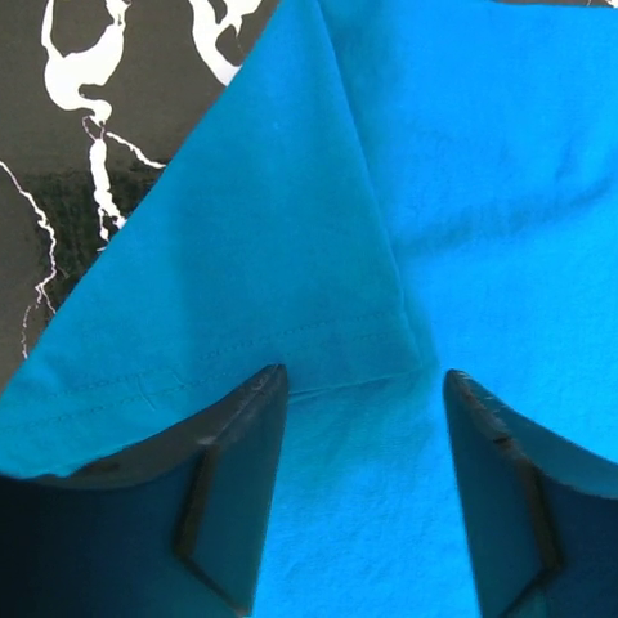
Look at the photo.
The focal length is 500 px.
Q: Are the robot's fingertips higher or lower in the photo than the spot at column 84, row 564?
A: higher
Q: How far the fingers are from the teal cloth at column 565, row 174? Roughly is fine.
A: 4 in
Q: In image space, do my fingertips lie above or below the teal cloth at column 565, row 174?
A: below
